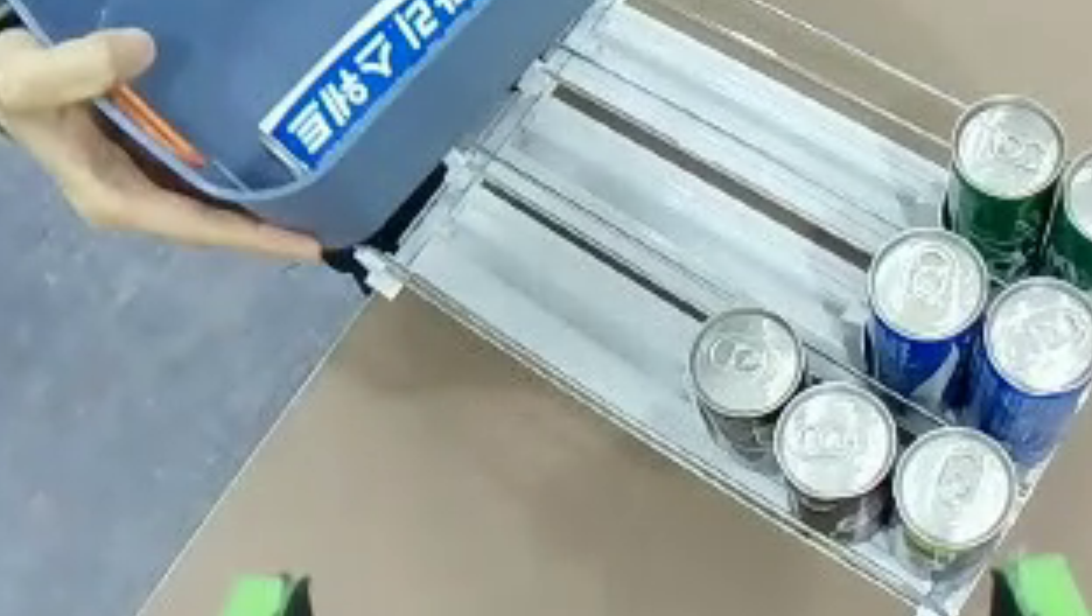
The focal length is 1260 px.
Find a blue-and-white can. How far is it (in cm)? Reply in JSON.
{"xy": [925, 278], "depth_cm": 53.0}
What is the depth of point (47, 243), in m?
1.862
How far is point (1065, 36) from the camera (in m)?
0.723
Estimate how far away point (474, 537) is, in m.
0.655
